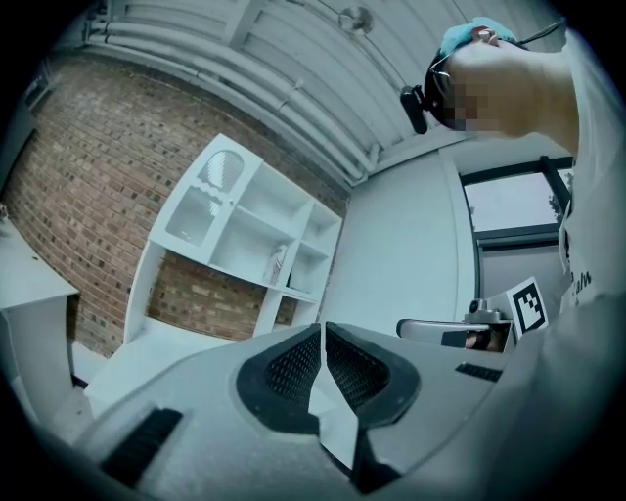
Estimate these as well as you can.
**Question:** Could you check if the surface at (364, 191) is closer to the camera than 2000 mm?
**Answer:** yes

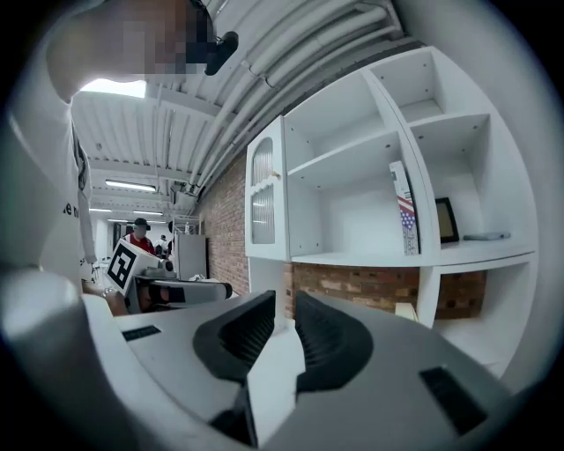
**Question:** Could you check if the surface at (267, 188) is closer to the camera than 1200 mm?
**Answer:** yes

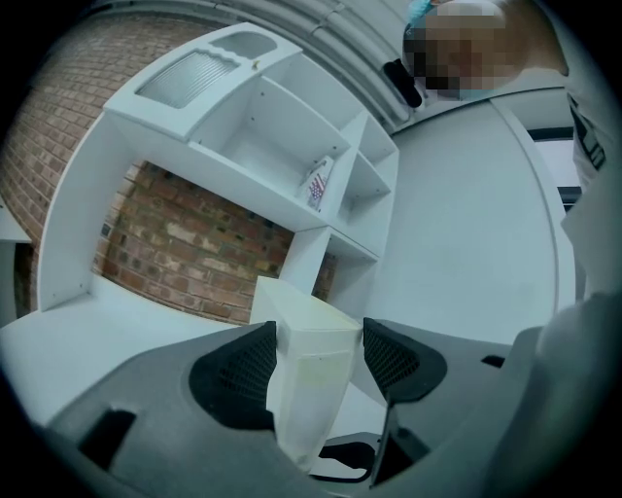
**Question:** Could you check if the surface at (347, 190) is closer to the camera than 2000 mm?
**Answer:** yes

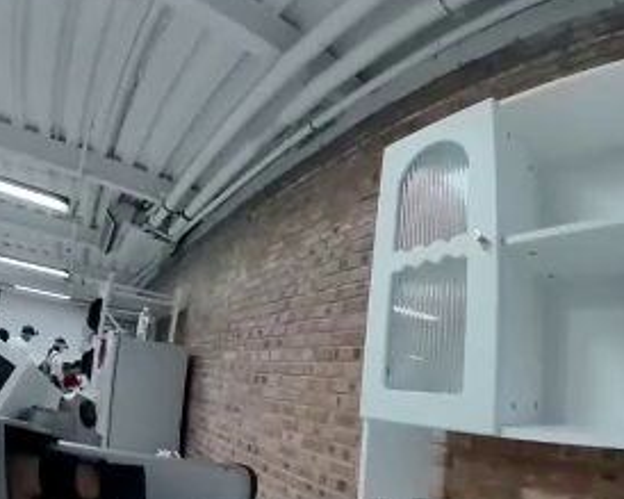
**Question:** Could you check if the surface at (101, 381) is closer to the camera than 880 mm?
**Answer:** no

